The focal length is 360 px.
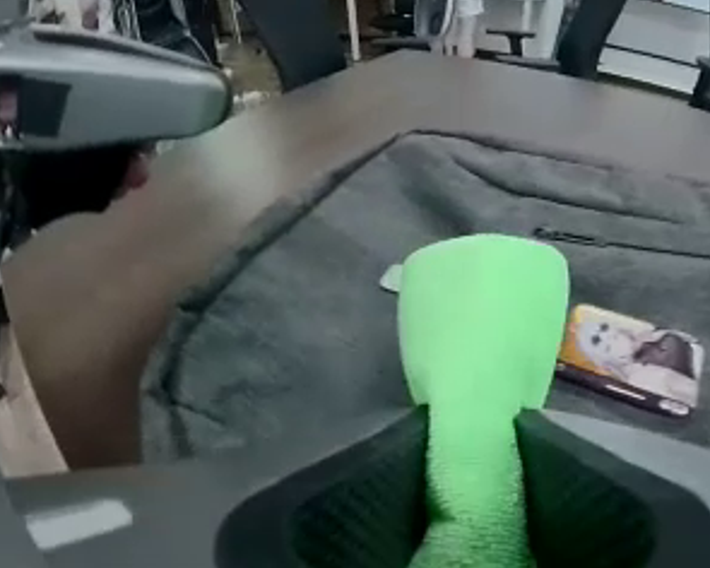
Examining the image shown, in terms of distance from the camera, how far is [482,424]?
0.319 feet

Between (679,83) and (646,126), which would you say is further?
(679,83)

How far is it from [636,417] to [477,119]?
15.88 inches

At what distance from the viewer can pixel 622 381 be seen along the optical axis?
0.13 meters

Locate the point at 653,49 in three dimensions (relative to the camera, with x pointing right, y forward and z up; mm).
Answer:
(2258, 1838, 1875)

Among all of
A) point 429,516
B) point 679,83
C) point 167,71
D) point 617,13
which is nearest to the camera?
point 429,516

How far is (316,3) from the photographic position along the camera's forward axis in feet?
3.73

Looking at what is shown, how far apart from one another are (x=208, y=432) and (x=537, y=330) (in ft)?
0.47

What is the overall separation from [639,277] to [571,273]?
0.126ft

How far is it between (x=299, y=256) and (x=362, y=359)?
0.07 m

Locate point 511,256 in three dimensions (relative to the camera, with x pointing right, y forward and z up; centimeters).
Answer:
(5.2, 11.4, 0.9)

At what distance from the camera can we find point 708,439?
100mm

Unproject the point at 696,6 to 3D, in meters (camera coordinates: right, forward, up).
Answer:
(2.242, 1.309, 1.950)

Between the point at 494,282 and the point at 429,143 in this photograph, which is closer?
the point at 494,282

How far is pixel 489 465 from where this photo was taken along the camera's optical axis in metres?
0.09

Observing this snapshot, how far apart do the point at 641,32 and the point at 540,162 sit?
318.6cm

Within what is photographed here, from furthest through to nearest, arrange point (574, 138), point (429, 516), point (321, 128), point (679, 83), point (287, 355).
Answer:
point (679, 83), point (321, 128), point (574, 138), point (287, 355), point (429, 516)

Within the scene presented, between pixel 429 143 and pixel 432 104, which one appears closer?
pixel 429 143

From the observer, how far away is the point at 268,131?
1.535 feet

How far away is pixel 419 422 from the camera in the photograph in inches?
4.03

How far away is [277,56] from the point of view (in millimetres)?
1039

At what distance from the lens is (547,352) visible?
0.350ft

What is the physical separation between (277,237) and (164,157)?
1.109 ft
